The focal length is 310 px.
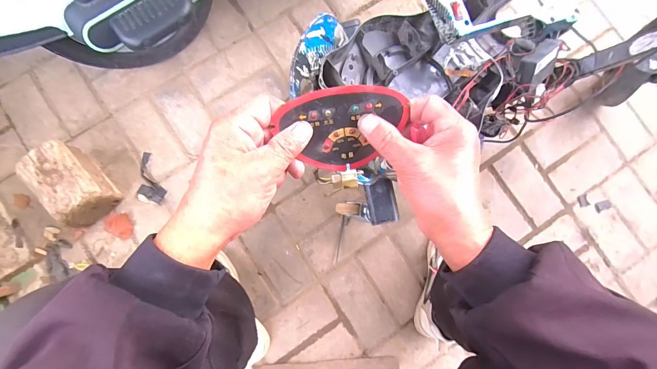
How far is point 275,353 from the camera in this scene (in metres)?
0.712

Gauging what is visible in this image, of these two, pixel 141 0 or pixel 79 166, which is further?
pixel 79 166

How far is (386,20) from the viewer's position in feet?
1.677

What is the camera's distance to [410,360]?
722 mm

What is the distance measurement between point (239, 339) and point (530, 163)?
784 mm

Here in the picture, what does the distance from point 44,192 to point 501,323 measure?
30.49 inches

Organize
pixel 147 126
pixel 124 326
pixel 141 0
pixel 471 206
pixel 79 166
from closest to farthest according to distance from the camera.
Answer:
pixel 124 326, pixel 471 206, pixel 141 0, pixel 79 166, pixel 147 126

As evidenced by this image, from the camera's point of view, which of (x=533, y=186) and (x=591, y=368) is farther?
(x=533, y=186)

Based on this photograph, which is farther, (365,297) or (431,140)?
(365,297)

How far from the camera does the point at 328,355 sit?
720 mm

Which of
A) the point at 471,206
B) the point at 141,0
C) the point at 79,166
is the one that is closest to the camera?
the point at 471,206

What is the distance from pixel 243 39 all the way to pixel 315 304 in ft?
2.232

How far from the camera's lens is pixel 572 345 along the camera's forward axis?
0.207 meters

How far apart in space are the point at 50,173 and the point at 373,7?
82.2cm

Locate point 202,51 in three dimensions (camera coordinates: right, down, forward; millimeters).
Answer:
(-319, -335, 780)

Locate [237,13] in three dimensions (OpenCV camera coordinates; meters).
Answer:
(-0.236, -0.442, 0.800)

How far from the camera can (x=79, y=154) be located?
2.222 feet

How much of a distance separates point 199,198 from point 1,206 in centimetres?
83.7

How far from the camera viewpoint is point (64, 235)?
28.66 inches

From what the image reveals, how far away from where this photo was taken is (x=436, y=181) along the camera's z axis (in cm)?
24.5

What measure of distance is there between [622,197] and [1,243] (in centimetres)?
150.0

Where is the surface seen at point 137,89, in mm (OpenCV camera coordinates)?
(-478, -236, 771)

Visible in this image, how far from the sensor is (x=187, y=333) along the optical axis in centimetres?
22.8
